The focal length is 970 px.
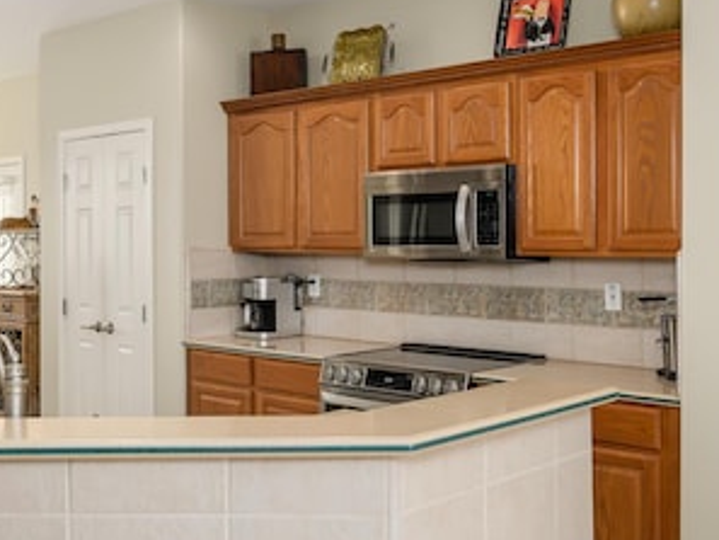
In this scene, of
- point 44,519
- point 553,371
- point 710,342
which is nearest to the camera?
point 44,519

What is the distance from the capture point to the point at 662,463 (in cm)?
352

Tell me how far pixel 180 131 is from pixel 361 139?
101cm

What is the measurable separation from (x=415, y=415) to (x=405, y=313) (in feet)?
9.15

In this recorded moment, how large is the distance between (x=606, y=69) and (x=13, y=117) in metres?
5.07

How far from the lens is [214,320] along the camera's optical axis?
205 inches

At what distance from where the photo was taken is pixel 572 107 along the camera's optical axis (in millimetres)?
3934

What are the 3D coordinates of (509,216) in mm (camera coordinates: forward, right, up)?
(4143, 618, 225)

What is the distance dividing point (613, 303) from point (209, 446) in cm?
271

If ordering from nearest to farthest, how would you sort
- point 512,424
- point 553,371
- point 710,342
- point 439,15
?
point 512,424 → point 710,342 → point 553,371 → point 439,15

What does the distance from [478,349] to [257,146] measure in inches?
62.3

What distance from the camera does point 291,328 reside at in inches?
213

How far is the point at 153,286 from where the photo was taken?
17.0 feet

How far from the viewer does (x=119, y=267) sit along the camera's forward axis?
5358 millimetres

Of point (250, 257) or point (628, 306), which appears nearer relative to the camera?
point (628, 306)

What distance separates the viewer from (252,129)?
514 cm

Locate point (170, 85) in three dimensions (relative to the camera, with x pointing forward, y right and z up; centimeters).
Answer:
(505, -100, 98)

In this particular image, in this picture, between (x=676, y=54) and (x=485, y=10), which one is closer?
(x=676, y=54)

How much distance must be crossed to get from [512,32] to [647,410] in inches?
68.9

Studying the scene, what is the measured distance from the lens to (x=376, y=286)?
509 centimetres

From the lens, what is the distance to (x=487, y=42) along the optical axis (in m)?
4.57

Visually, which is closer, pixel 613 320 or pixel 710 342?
pixel 710 342

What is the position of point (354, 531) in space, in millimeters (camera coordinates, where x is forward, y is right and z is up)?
(1924, -13, -512)
